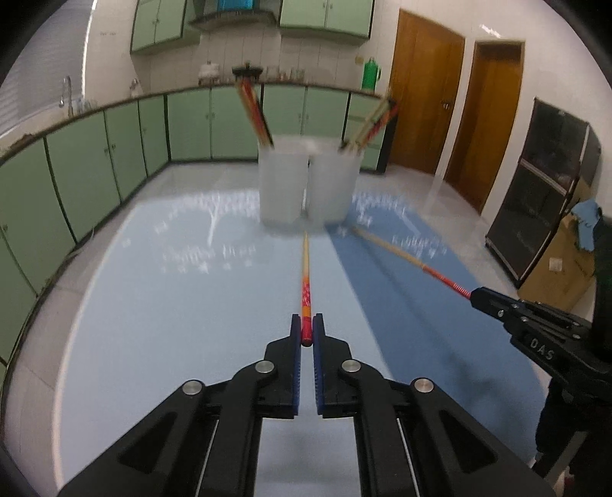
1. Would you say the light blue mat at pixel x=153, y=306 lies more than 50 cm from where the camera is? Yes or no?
No
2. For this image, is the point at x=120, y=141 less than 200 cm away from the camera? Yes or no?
Yes
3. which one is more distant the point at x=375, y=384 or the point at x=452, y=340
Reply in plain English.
I think the point at x=452, y=340.
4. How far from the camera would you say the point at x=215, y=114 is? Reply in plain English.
167.6 cm from the camera.
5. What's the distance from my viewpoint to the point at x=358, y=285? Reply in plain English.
The depth is 27.9 cm.
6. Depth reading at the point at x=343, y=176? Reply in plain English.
Roughly 32.1 cm from the viewpoint.
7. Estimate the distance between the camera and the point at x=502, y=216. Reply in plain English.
That's 118.5 cm.
